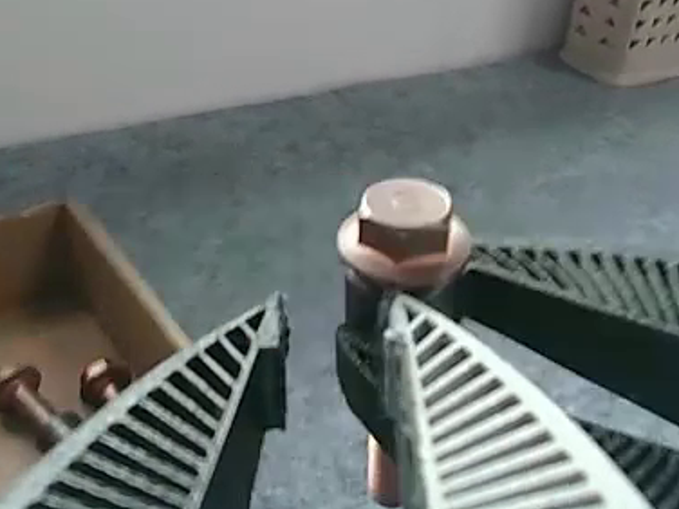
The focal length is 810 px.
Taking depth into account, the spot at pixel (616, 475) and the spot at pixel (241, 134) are 0.44 metres apart.
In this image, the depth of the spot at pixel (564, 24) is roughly 0.65 metres.
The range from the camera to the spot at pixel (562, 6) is 0.64 metres.
